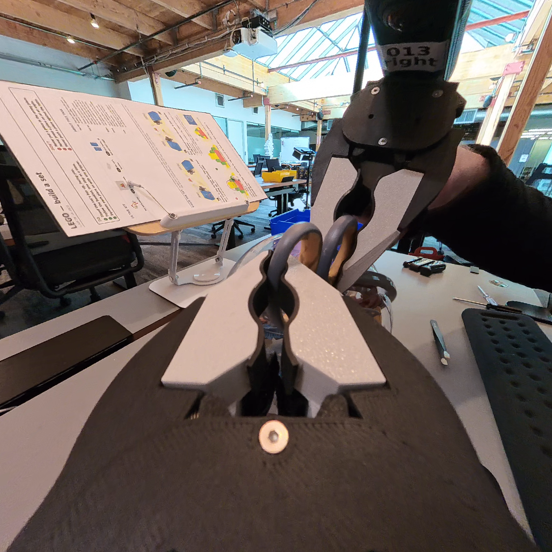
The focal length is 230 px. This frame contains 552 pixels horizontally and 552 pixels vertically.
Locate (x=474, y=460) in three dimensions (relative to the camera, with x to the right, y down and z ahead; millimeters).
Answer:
(42, 39, 49)

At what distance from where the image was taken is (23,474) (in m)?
0.220

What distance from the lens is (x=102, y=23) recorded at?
185.03 inches

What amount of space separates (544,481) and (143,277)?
8.200 feet

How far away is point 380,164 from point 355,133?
3.0cm

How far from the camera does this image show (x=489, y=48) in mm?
4473

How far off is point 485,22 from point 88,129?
6.755 m

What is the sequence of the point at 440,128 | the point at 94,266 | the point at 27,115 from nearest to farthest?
the point at 440,128, the point at 27,115, the point at 94,266

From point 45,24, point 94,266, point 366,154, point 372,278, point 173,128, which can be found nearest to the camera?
point 366,154

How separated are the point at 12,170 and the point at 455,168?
1.314 metres

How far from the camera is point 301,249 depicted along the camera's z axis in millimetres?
135

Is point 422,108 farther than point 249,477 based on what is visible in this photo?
Yes

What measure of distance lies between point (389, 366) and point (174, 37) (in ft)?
24.354

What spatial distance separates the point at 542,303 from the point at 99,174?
0.943 meters

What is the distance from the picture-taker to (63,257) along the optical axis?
112.5 centimetres

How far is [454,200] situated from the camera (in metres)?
0.234

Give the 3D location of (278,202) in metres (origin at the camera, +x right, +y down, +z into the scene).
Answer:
(0.038, -1.064, 3.397)

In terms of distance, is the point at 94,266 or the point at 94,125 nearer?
the point at 94,125

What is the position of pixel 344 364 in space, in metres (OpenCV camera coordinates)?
(0.020, 0.026, 0.068)

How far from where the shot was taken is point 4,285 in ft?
6.069

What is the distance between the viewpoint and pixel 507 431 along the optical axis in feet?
0.822

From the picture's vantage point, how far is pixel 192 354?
7.1 cm
